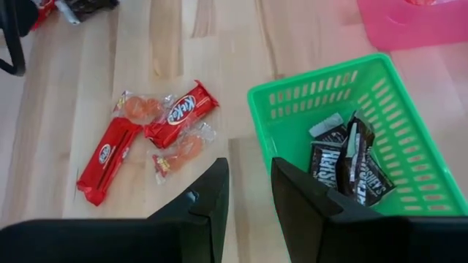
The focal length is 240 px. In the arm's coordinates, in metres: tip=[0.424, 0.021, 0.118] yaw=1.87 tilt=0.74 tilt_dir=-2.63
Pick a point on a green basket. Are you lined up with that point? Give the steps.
Green basket: at (293, 101)
Where the gripper would land if lowered straight down: (268, 196)
Error right in the picture: about 0.027 m
Error up in the picture: about 0.077 m
Picture right, in the arm's axes = (cos(yaw), sin(yaw)) = (cos(1.87), sin(1.87)) = (-0.295, 0.956)
Picture up, in the arm's axes = (-sin(yaw), cos(yaw)) = (-0.956, -0.295)
Move = error right * picture right + error up * picture up = 0.027 * (-0.295, 0.956) + 0.077 * (-0.956, -0.295) = (-0.082, 0.003) m
Goal = tip + move = (0.424, 0.021) + (-0.082, 0.003) = (0.342, 0.024) m
Length of the move = sqrt((-0.082)^2 + 0.003^2) = 0.082 m
Lined up (within 0.02 m)? 0.082 >= 0.02, so no
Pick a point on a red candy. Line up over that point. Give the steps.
Red candy: at (197, 103)
Where the gripper would land if lowered straight down: (268, 196)
Error right in the picture: about -0.067 m
Error up in the picture: about 0.090 m
Picture right, in the arm's axes = (cos(yaw), sin(yaw)) = (cos(1.87), sin(1.87)) = (-0.295, 0.956)
Picture up, in the arm's axes = (-sin(yaw), cos(yaw)) = (-0.956, -0.295)
Move = error right * picture right + error up * picture up = -0.067 * (-0.295, 0.956) + 0.090 * (-0.956, -0.295) = (-0.066, -0.091) m
Goal = tip + move = (0.424, 0.021) + (-0.066, -0.091) = (0.358, -0.070) m
Length of the move = sqrt((-0.066)^2 + (-0.091)^2) = 0.112 m
Lined up to begin with (within 0.02 m)? 0.112 >= 0.02, so no
